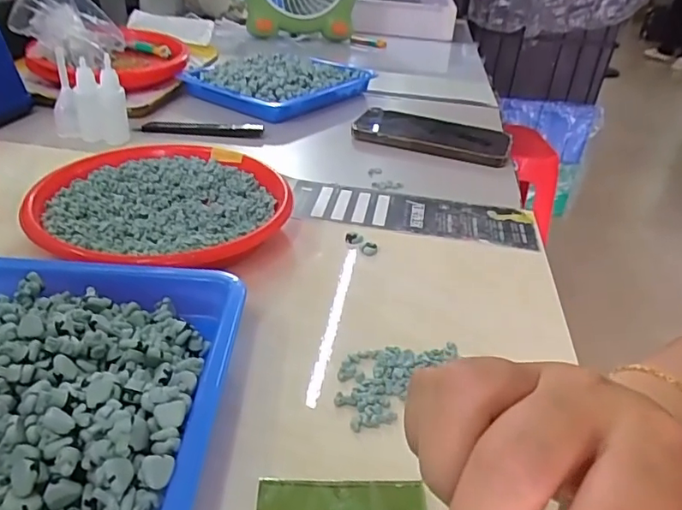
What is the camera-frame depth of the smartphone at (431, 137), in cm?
58.8
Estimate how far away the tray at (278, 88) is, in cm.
68.4
